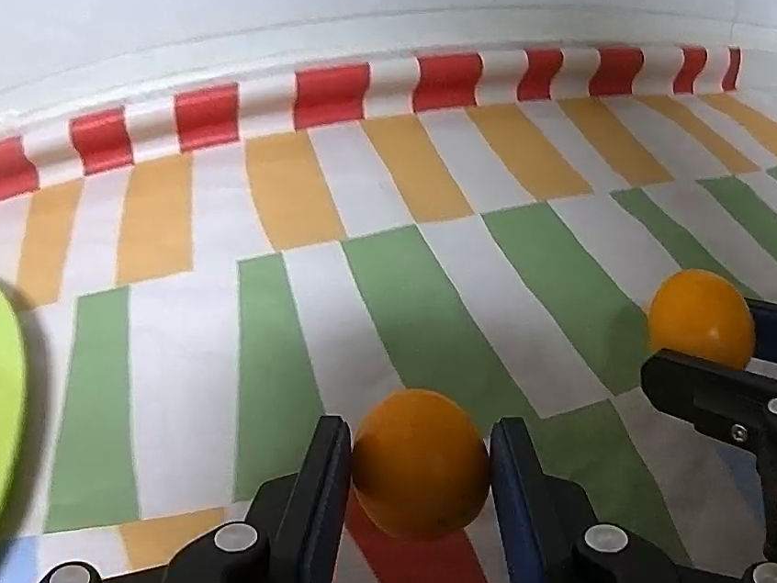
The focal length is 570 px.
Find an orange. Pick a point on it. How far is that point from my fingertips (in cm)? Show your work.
Where the fingertips would meet: pixel (418, 437), depth ~ 13.1 cm
Orange: pixel (420, 463), depth ~ 11.5 cm
Ahead = object depth - fingertip depth = 11.5 - 13.1 = -1.6 cm
Right of the fingertips ~ 0.0 cm
Down from the fingertips ~ 0.2 cm
Straight-line distance = sqrt(ahead**2 + right**2 + down**2) = sqrt((-1.6)**2 + 0.0**2 + 0.2**2) = 1.6 cm
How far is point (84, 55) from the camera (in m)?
0.268
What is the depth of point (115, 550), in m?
0.147
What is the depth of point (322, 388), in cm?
19.9
